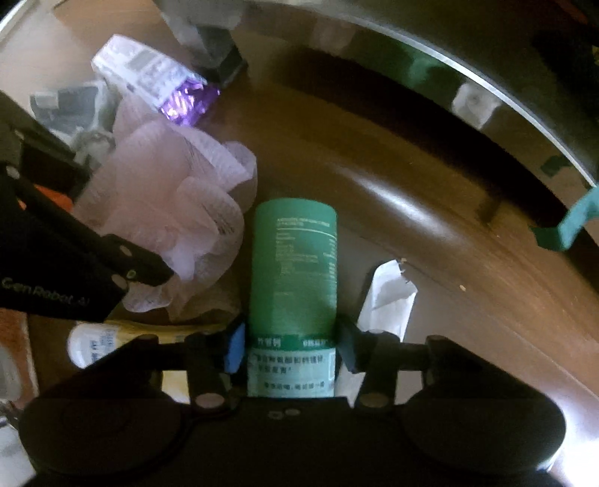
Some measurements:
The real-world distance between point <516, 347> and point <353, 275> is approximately 15.8 centimeters.
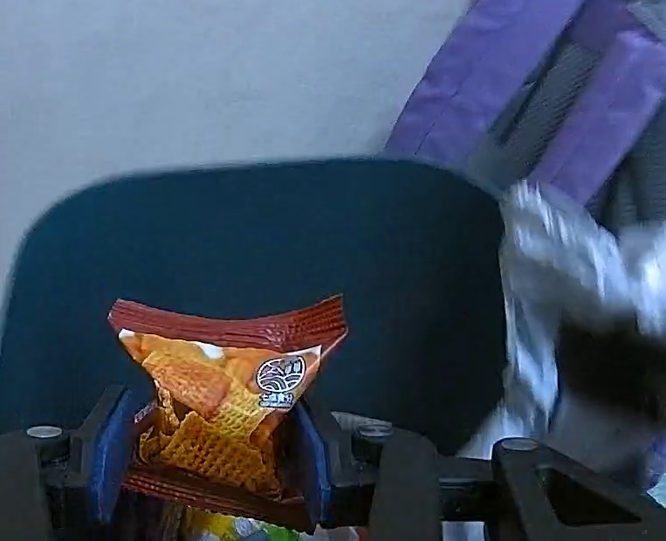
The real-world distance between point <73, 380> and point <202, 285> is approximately 8.4 centimeters.
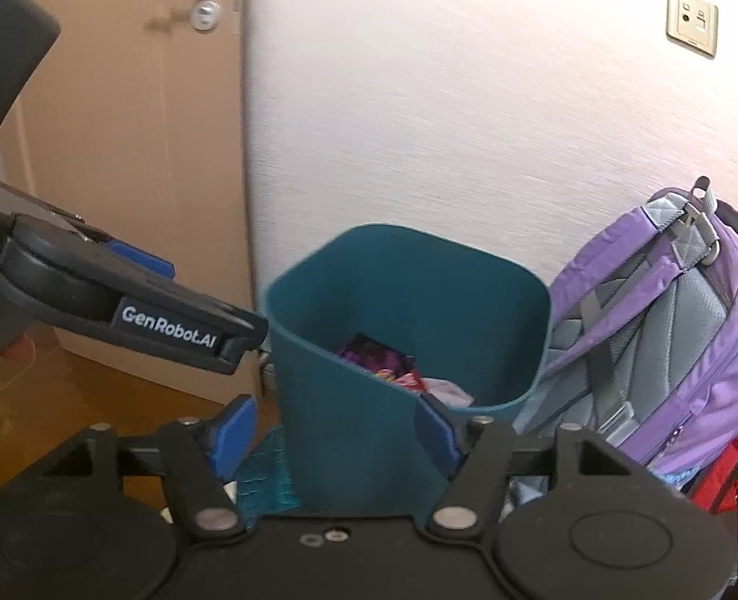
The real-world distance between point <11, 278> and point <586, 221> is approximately 64.2 centimeters.
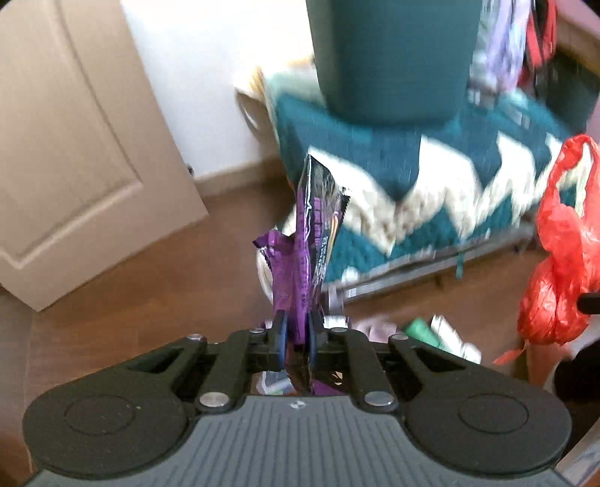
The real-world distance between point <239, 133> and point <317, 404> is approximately 78.5 centimeters.
